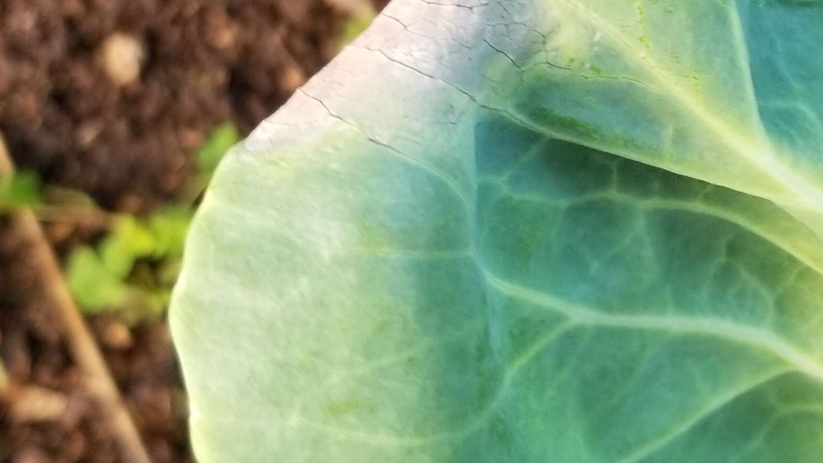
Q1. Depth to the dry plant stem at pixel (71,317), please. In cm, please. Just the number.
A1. 38.1

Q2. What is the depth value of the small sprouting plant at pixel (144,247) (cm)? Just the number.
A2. 37.8

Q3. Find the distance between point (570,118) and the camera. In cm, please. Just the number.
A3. 26.6

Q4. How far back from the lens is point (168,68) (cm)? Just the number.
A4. 38.3

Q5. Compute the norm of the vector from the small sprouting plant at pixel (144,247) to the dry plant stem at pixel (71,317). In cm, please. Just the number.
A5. 1.7

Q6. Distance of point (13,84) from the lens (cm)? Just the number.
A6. 38.0

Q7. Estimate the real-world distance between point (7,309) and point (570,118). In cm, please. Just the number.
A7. 15.3

